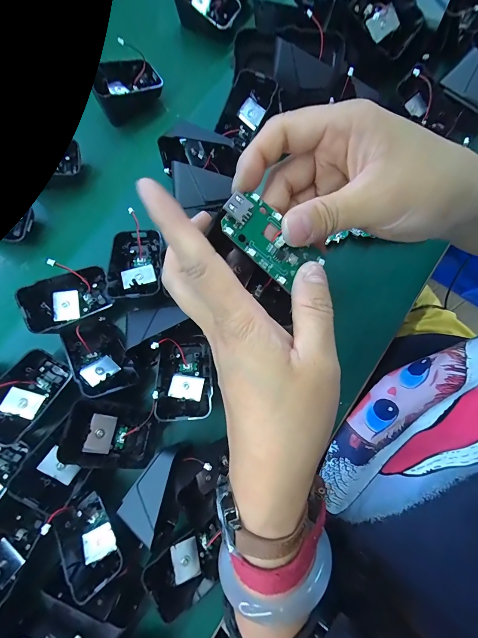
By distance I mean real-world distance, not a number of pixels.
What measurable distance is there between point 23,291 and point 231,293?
8.06 inches

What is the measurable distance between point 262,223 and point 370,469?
0.178 m

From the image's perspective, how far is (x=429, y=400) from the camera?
0.718ft

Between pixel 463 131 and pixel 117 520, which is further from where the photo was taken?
pixel 463 131

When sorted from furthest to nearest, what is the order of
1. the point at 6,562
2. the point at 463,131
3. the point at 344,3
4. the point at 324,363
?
the point at 463,131 → the point at 344,3 → the point at 6,562 → the point at 324,363

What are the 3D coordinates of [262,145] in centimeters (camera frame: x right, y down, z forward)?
(1.2, -8.7, 14.9)

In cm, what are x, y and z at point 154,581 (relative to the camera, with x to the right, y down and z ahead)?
(-5.9, 18.4, 20.8)

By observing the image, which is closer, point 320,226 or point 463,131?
point 320,226

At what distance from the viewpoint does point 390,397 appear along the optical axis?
25.1 cm

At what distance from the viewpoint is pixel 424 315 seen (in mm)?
436

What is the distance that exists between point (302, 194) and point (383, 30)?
0.815 feet

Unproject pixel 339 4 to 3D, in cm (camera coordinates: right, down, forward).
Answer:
(9.3, -28.6, 26.7)

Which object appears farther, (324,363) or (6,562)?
(6,562)

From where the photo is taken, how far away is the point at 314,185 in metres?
0.174

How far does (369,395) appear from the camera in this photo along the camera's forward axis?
0.267m

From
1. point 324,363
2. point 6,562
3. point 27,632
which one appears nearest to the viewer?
point 324,363

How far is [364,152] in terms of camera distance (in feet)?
0.477

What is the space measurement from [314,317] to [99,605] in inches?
10.45

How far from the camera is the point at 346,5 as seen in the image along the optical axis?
260 millimetres

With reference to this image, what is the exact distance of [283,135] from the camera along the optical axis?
15.0 cm

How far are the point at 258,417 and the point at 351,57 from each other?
0.350 m

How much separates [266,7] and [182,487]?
44.3 centimetres

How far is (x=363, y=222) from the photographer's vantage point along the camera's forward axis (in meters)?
0.150
